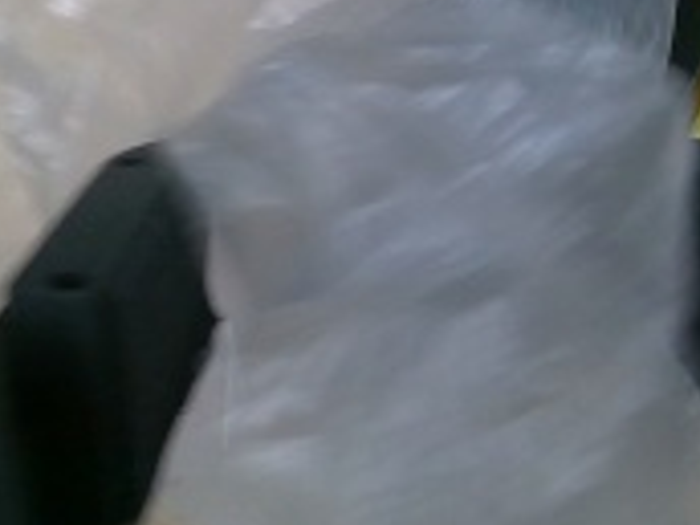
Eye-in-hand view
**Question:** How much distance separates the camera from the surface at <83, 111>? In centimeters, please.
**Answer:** 21.0 cm

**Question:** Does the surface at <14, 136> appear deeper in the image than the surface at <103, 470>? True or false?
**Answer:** true

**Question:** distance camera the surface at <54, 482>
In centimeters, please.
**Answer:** 7.9 cm

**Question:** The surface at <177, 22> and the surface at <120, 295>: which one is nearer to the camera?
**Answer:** the surface at <120, 295>

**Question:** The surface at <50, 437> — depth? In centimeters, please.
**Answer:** 7.8 cm

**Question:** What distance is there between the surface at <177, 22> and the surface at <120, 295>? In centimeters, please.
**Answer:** 15.1 cm

